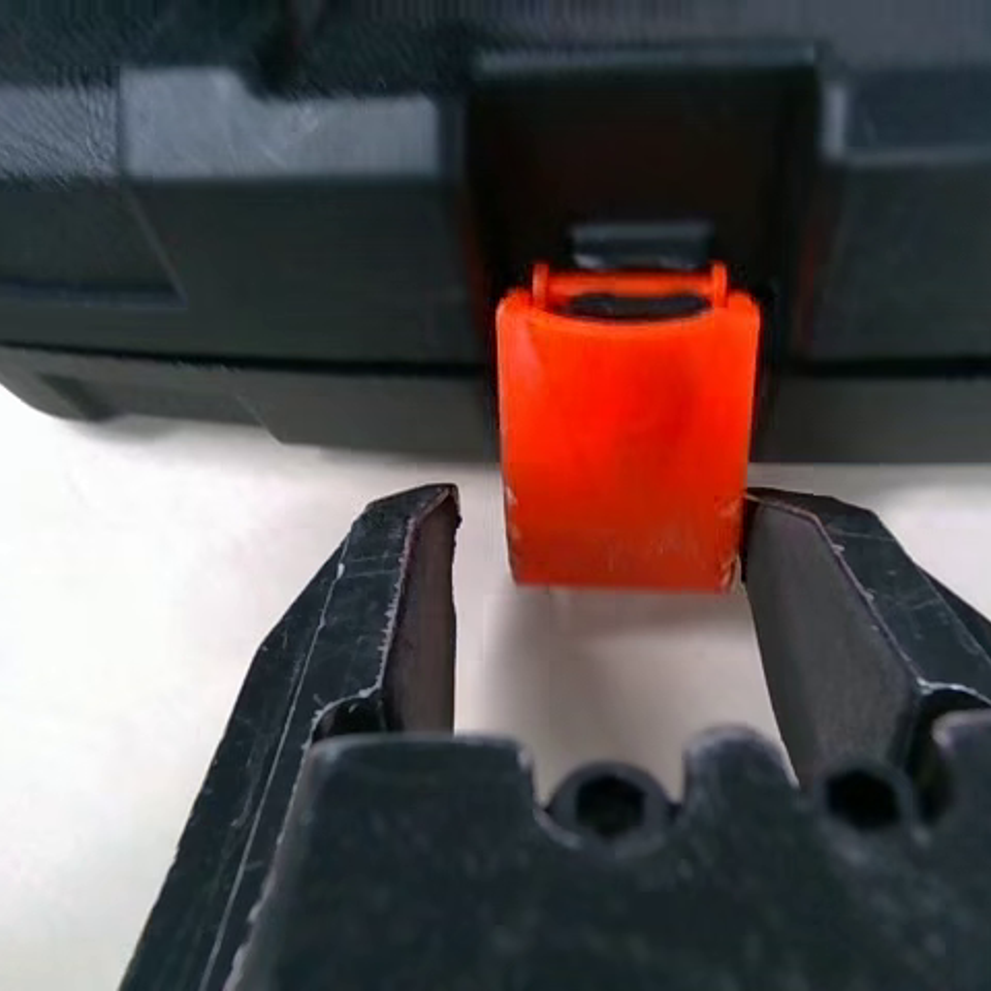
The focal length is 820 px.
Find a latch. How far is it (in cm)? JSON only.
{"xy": [628, 434], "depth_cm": 9.2}
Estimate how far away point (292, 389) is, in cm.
11.3
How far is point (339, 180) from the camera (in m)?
0.080
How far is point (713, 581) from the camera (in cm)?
10.3
